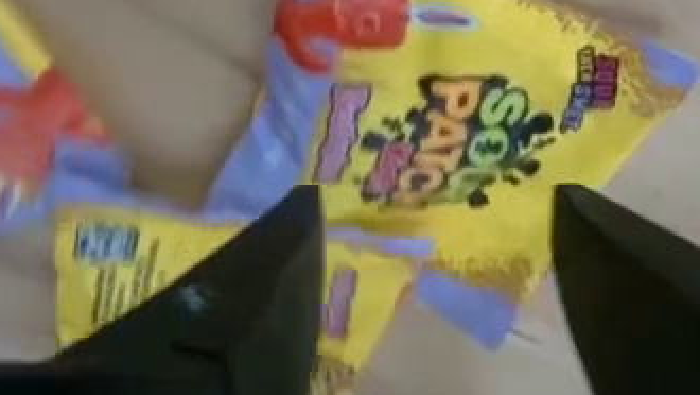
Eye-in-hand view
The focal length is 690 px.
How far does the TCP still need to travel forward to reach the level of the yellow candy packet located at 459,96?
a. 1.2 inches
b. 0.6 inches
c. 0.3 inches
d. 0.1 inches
a
